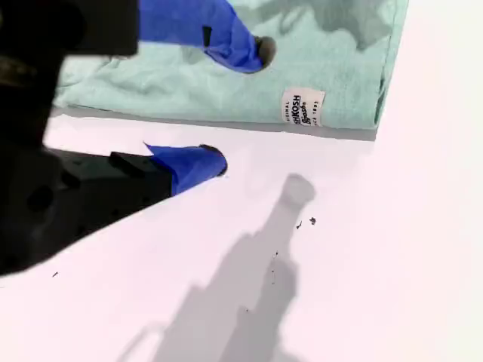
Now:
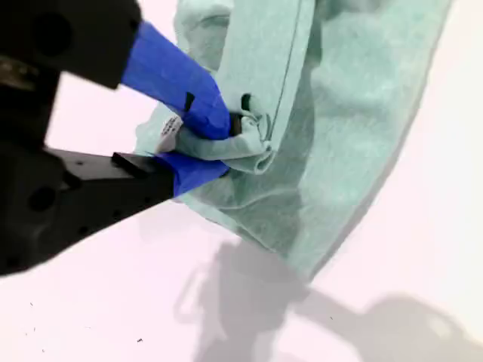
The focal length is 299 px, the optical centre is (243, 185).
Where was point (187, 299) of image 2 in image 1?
[99, 255]
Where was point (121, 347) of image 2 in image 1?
[17, 348]
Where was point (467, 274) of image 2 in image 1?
[304, 140]
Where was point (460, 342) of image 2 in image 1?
[306, 190]
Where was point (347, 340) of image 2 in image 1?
[231, 229]
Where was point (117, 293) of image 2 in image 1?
[29, 284]
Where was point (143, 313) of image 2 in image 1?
[53, 292]
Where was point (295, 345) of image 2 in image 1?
[190, 255]
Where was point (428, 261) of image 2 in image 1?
[281, 141]
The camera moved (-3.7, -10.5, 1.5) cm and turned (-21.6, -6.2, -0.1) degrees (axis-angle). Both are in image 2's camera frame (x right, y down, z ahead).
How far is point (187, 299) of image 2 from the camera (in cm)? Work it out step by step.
In image 1: (99, 255)
Lens distortion: small
Without the rotation = (99, 255) rotated by (21.6, 6.2, 0.1) degrees = (139, 140)
Parallax in y = 140 − 299 = -159 px
Pixels from centre = 140 − 185 = -45 px
Depth = (focal length × move down − pixels from centre × move ahead) / parallax = (299 × (-10.5) − (-45) × 1.5) / (-159) = (-3139.5 − (-67.5)) / (-159) = -3072 / (-159) = 19.3 cm
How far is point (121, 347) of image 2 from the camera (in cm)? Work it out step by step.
In image 1: (17, 348)
Lens distortion: small
Without the rotation = (17, 348) rotated by (21.6, 6.2, 0.1) degrees = (85, 216)
Parallax in y = 216 − 347 = -131 px
Pixels from centre = 216 − 185 = 31 px
Depth = (focal length × move down − pixels from centre × move ahead) / parallax = (299 × (-10.5) − 31 × 1.5) / (-131) = (-3139.5 − 46.5) / (-131) = -3186 / (-131) = 24.3 cm
